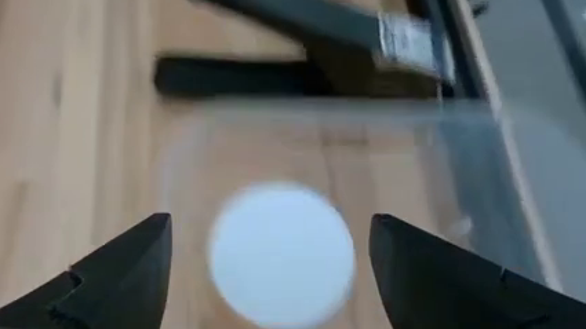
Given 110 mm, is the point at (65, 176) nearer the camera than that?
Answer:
nope
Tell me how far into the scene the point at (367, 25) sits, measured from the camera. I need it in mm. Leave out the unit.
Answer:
191
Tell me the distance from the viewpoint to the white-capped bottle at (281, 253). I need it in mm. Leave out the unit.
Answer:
134
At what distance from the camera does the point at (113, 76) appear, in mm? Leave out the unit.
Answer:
225
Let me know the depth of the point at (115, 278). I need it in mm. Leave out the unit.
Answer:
68
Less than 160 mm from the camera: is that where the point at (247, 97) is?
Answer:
nope
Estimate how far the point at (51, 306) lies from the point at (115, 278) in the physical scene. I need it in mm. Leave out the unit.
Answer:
11
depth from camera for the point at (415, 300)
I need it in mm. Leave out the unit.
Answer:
89
